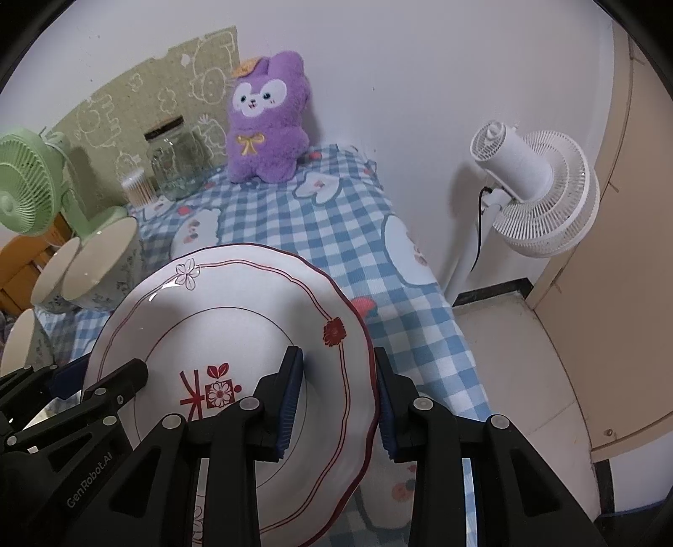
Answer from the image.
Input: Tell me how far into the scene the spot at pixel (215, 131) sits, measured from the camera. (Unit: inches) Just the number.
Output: 14.8
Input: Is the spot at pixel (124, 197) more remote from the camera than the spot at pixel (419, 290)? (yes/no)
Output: Yes.
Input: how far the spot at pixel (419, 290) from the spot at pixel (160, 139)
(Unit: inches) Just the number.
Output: 16.5
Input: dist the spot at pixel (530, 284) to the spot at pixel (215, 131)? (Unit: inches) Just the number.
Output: 52.3
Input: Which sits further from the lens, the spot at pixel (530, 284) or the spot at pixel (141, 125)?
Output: spot at pixel (530, 284)
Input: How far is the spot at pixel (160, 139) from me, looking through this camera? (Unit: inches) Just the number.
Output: 11.2
